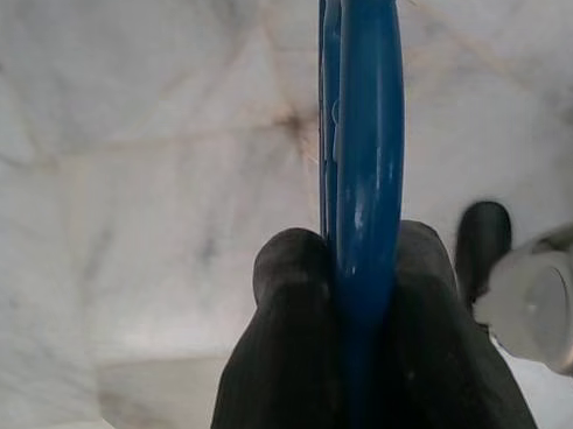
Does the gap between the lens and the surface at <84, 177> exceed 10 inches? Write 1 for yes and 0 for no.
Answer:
1
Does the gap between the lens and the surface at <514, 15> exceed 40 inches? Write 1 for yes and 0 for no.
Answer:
0
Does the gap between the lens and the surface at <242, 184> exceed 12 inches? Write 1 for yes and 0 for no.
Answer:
1
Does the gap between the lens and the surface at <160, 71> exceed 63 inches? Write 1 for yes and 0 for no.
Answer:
0
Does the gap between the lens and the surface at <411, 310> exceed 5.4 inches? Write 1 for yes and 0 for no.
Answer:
0
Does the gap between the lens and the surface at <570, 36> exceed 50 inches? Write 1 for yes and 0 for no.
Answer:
0
